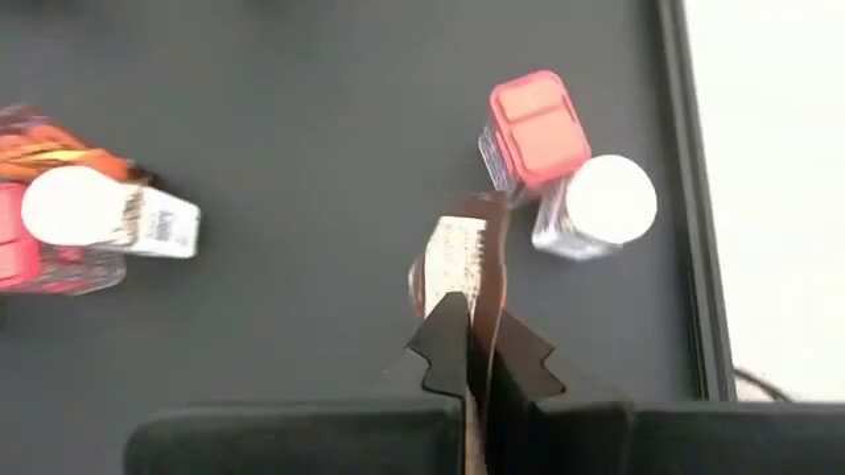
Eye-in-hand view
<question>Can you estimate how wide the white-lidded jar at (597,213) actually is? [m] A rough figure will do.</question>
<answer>0.05</answer>
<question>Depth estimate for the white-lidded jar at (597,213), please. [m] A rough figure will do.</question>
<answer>0.24</answer>
